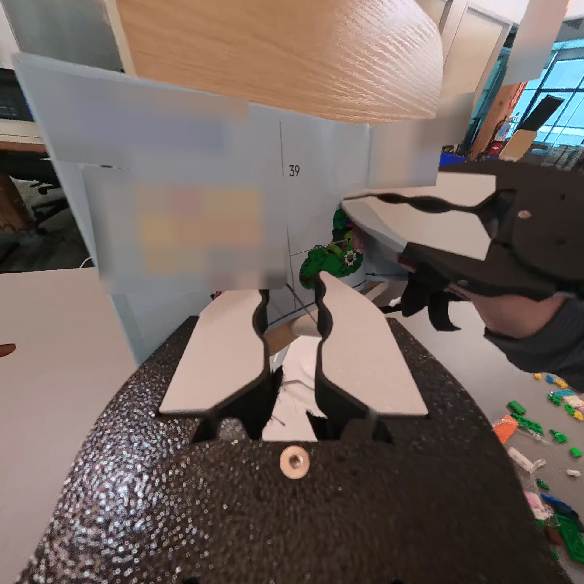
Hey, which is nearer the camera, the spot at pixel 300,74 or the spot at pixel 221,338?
The spot at pixel 221,338
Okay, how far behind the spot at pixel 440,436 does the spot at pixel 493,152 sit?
About 2898 millimeters
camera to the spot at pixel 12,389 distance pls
About 231 millimeters
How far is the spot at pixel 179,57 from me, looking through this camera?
About 93 millimeters
